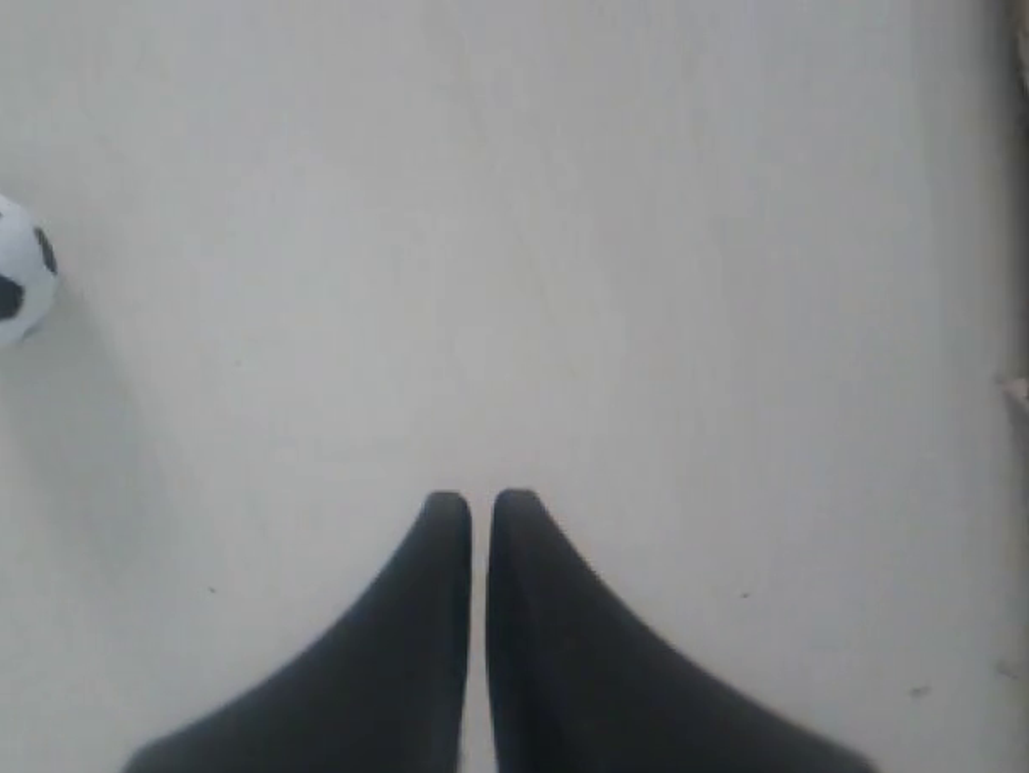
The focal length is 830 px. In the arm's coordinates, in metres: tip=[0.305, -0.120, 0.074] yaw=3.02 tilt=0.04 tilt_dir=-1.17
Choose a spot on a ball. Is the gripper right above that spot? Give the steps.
Ball: at (0, 276)
Spot straight below the gripper: (495, 380)
Gap right in the image ≈ -0.098 m
Gap up in the image ≈ 0.032 m
Image right, in the arm's axes = (cos(yaw), sin(yaw)) = (cos(3.02), sin(3.02)) = (-0.993, 0.121)
Image up, in the arm's axes = (-sin(yaw), cos(yaw)) = (-0.121, -0.993)
Move = gap right × image right + gap up × image up = -0.098 × (-0.993, 0.121) + 0.032 × (-0.121, -0.993) = (0.093, -0.044) m
Goal = tip + move = (0.305, -0.120) + (0.093, -0.044) = (0.398, -0.164) m
Length of the move = √(0.093² + (-0.044)²) = 0.103 m
Lined up (within 0.02 m)? 0.103 ≥ 0.02, so no
